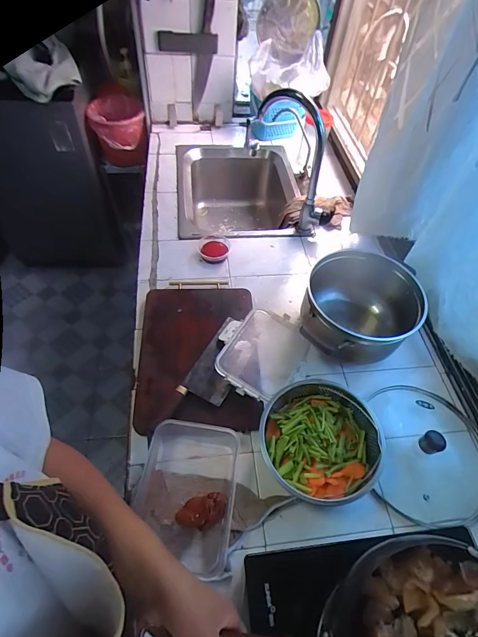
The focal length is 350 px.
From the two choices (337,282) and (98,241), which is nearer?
(337,282)

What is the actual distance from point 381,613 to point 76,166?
5.281ft

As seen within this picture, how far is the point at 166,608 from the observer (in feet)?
1.046

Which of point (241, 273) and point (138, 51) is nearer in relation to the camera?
point (241, 273)

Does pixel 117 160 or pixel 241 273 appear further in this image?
pixel 117 160

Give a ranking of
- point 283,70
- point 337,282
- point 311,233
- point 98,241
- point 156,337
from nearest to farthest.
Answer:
point 156,337
point 337,282
point 311,233
point 283,70
point 98,241

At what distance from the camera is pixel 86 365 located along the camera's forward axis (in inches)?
58.80

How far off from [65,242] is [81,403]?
2.614 ft

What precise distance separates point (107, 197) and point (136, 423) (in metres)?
1.163

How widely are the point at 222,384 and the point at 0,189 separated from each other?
1.572 m

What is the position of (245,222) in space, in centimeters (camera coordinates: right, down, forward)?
(2.6, -36.0, 132.0)

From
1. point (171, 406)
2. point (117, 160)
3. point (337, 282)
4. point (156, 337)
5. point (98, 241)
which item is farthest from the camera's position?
point (98, 241)

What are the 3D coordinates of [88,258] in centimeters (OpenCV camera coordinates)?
(-74.5, -29.9, 173.6)

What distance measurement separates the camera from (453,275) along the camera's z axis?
2.383ft

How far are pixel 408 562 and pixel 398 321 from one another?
49.6 cm

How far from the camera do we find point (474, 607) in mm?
422

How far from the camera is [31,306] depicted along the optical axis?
1.665 meters

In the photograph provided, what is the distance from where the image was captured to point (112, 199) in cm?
149.5

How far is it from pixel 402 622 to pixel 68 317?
1553 mm

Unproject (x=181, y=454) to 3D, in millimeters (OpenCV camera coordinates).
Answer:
(-106, 252, 648)

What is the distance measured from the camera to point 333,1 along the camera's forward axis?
1.332m

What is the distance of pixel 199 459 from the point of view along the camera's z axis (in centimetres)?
64.6

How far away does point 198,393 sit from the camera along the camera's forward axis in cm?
69.2
